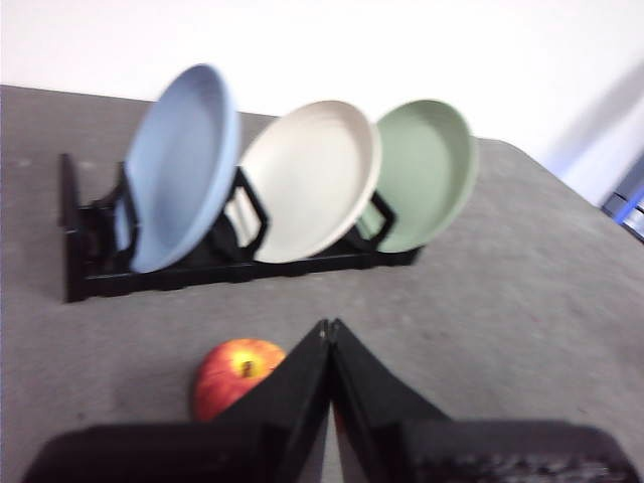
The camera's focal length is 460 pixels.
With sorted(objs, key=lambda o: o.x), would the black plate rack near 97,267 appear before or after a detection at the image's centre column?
Before.
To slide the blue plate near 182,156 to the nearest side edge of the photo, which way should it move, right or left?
Left.
